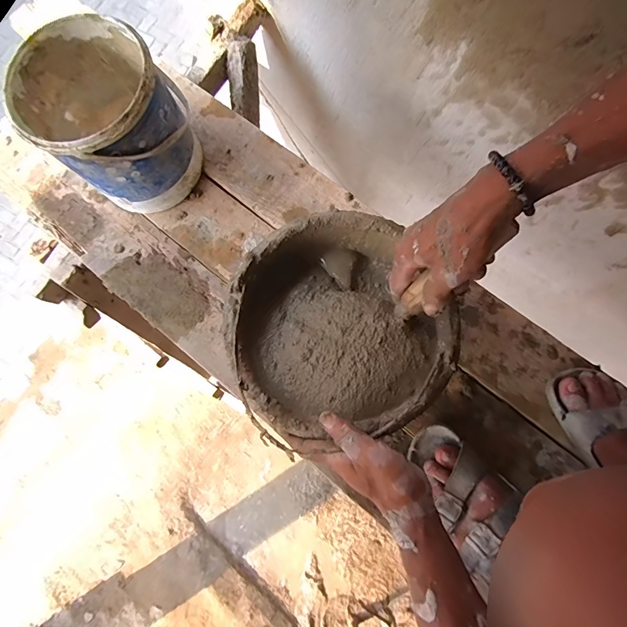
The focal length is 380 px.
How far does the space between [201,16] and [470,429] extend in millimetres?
1238

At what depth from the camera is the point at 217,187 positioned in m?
0.62

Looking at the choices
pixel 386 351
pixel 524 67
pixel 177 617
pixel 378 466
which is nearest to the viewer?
pixel 378 466

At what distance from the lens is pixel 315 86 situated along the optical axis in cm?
88.0

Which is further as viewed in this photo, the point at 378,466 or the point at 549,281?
the point at 549,281

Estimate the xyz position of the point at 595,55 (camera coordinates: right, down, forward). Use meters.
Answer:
(0.369, -0.337, 0.485)

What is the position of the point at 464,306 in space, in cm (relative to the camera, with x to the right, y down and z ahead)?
(22.2, -1.2, 55.5)

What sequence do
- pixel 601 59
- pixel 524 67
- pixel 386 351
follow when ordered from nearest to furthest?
pixel 386 351
pixel 601 59
pixel 524 67

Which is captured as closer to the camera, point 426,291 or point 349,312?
point 426,291

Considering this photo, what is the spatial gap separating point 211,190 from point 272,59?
0.49 metres

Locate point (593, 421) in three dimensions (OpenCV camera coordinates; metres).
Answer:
(0.351, 0.134, 0.478)

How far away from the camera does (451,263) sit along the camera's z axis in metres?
0.31

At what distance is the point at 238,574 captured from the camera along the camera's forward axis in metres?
2.30

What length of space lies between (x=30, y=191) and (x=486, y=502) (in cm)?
81.7

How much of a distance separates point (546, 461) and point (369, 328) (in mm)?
335

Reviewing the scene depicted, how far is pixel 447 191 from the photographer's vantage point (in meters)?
0.90

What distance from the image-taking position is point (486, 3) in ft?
1.67

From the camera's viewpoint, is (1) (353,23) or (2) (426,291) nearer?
(2) (426,291)

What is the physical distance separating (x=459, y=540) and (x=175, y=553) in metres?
2.40

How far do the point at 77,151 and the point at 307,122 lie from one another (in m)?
0.74

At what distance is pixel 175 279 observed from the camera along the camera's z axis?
1.927 feet

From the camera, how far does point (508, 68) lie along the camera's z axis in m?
0.57

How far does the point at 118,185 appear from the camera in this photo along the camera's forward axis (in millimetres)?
517
